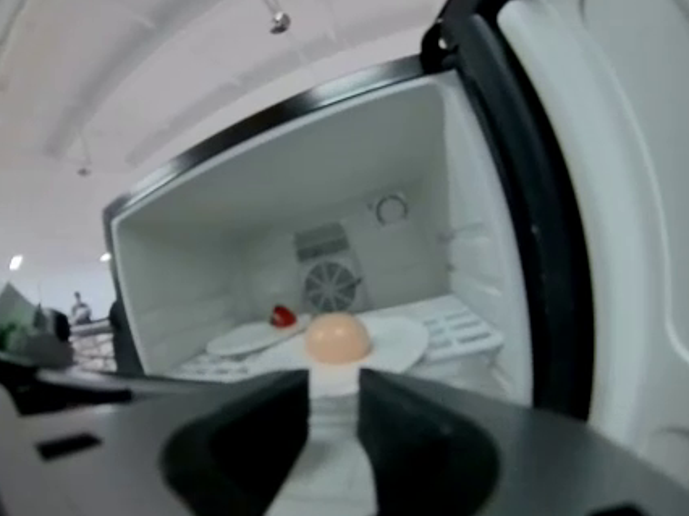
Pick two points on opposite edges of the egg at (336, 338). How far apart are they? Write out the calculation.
True size ≈ 4.9 cm
Edges: (306, 338), (369, 338)
Size in the image = 369 - 306 = 63 px
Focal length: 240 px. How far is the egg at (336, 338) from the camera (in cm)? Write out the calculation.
Distance from the camera = focal length × true size / size in the image = 240 × 4.9 / 63 = 18.7 cm
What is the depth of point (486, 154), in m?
0.134
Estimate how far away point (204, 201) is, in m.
0.249
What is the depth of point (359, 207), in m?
0.362
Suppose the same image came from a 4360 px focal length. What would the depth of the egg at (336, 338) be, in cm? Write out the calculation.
Distance from the camera = focal length × true size / size in the image = 4360 × 4.9 / 63 = 339.1 cm
